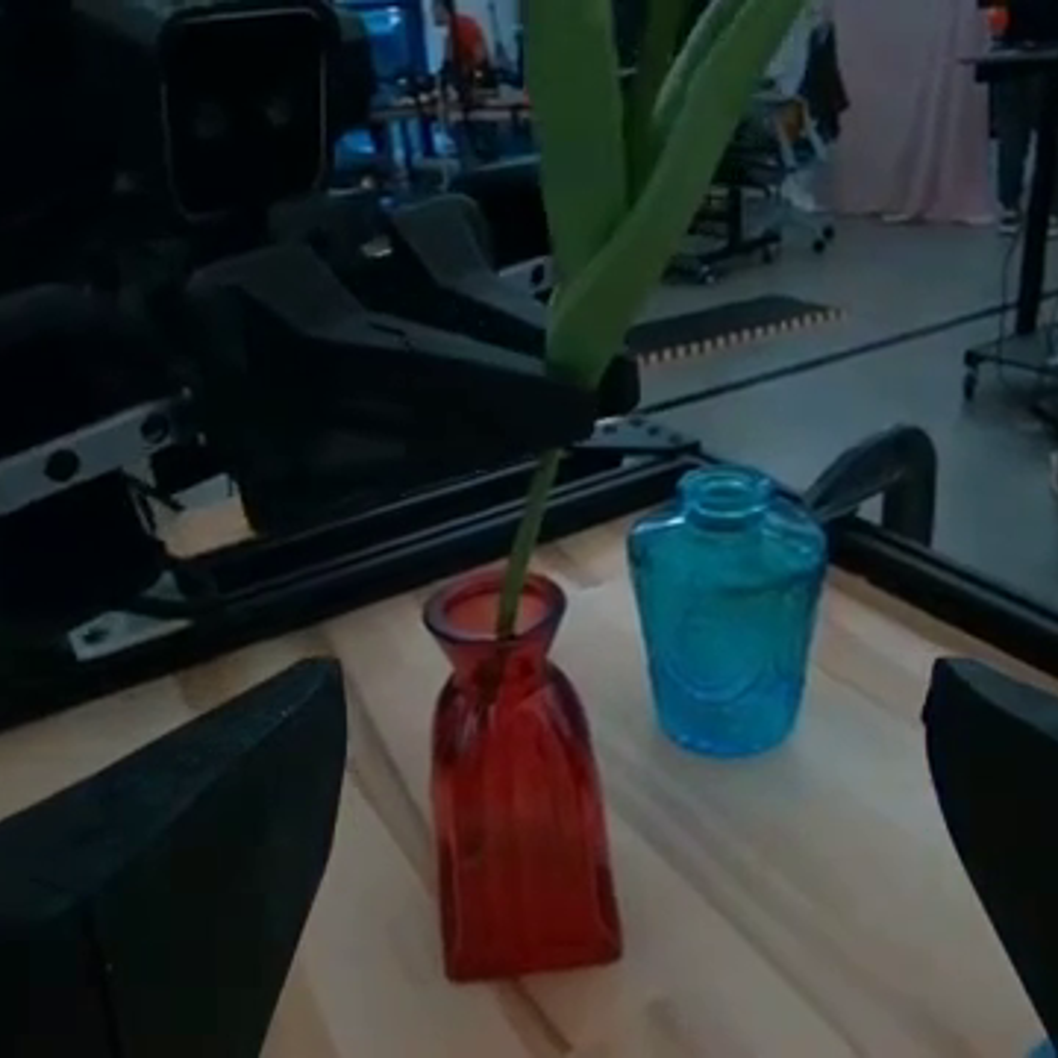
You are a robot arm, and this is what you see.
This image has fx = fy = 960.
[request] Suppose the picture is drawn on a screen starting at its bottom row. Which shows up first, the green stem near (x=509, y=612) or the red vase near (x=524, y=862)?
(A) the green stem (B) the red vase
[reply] (B) the red vase
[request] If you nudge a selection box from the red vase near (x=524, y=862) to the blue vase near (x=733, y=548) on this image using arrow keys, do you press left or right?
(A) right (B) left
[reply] (A) right
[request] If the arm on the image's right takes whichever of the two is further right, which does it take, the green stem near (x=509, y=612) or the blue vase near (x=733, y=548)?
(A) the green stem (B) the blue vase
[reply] (B) the blue vase
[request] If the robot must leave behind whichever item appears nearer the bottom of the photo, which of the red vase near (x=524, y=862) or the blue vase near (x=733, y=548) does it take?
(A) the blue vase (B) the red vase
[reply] (A) the blue vase
